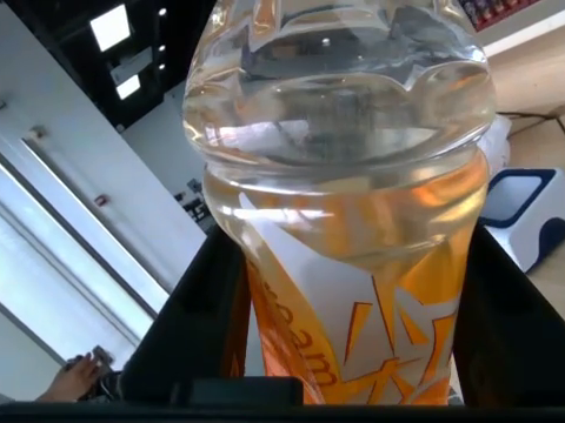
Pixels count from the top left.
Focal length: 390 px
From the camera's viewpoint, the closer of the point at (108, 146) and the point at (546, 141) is the point at (546, 141).
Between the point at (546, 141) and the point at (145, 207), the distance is 3.29 m.
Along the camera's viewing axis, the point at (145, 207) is 3.44 m out.
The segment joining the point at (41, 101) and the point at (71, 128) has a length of 0.30 m.
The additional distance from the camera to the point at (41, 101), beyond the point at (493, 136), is 2.74 m.
